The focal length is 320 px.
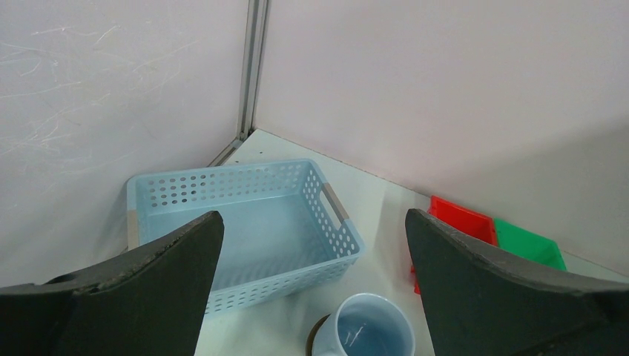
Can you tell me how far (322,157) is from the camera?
74.1cm

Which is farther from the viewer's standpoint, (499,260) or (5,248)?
(5,248)

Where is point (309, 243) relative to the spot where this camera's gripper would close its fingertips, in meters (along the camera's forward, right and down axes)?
(0.399, -0.011, 0.093)

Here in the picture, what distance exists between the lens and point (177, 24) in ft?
1.410

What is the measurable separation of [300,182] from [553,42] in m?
0.473

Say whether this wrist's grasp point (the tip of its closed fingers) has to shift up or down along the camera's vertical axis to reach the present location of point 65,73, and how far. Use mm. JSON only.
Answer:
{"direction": "up", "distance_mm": 121}

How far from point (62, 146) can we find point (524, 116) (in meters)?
0.690

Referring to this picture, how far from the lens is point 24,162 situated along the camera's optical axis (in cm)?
30.1

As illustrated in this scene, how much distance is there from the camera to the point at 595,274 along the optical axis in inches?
26.53

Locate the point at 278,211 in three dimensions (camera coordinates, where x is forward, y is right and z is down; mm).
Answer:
(586, -70, 59)

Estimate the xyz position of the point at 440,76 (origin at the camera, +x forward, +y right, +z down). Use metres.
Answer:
(0.578, 0.226, -0.185)

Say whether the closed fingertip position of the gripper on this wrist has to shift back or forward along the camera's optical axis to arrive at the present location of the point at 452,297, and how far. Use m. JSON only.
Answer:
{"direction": "back", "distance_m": 0.051}

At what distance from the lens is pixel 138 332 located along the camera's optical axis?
0.080 meters

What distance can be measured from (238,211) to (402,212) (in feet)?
1.095

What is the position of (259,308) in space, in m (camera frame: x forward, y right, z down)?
(0.447, -0.081, 0.183)

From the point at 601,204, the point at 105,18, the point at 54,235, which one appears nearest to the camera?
the point at 105,18

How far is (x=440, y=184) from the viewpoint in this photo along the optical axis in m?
0.700

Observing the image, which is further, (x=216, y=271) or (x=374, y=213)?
(x=374, y=213)

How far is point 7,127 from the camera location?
276 mm

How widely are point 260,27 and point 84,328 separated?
64.7 cm

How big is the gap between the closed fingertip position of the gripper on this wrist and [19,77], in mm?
299

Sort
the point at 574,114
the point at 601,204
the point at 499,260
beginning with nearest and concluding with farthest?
the point at 499,260 < the point at 574,114 < the point at 601,204

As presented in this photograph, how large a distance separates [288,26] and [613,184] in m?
0.679

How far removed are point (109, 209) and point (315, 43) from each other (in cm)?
45.3

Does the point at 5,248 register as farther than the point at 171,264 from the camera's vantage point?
Yes

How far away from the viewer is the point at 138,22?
366 mm

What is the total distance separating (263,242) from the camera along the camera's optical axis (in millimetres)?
528
